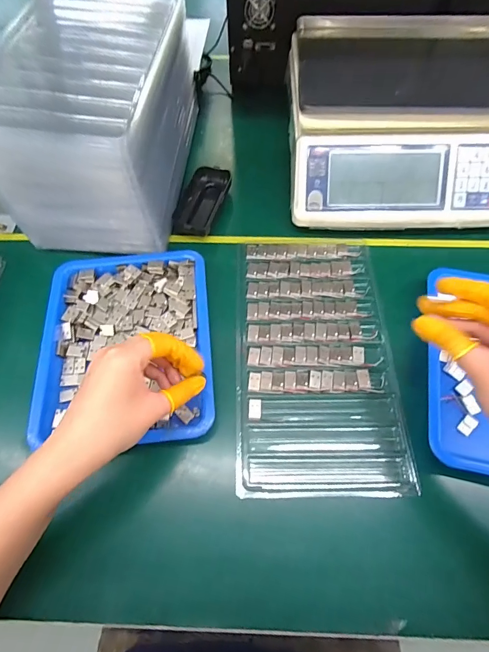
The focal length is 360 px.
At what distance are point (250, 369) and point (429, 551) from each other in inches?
9.39

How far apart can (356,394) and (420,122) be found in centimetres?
32.8

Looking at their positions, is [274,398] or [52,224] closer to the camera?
[274,398]

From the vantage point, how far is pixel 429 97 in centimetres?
59.0

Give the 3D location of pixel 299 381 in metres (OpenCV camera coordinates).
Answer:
(0.056, 0.057, 0.369)

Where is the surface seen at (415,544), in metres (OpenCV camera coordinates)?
(0.163, 0.208, 0.342)

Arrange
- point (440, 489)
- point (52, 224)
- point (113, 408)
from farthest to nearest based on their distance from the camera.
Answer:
point (52, 224) > point (440, 489) > point (113, 408)

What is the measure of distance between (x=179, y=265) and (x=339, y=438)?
10.15 inches

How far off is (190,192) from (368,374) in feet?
1.07

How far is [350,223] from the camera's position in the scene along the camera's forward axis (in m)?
0.44

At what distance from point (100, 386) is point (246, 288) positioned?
21.8 cm

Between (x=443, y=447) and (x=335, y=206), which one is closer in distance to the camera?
(x=443, y=447)

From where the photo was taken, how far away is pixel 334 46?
0.51 metres

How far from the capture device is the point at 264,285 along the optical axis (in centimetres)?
42.5

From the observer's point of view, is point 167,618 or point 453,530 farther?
point 453,530

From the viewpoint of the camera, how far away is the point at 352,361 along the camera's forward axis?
0.38 m

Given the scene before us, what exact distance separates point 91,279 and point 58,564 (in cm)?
28.5

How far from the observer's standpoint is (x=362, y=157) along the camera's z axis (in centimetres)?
42.7

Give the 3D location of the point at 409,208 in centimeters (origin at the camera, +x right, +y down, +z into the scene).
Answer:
(20.1, -14.3, 43.7)

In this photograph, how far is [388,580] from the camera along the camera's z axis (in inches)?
12.44

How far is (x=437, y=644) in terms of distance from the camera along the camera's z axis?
893 mm

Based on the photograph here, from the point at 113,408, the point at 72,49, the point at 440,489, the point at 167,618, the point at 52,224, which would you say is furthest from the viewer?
the point at 72,49

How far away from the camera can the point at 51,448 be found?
25.1 centimetres
